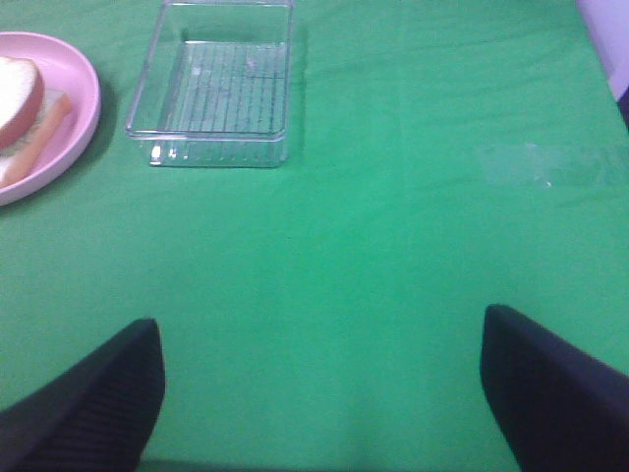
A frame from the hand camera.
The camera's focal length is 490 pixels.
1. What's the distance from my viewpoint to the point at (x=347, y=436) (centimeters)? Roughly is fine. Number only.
32
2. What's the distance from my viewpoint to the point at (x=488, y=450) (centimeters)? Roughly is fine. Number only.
32
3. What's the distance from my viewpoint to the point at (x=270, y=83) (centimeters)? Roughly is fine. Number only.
50
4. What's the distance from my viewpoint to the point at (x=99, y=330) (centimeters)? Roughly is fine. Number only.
36
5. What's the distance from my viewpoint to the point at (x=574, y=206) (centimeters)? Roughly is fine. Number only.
42
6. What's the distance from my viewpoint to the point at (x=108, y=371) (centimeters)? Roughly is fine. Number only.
9
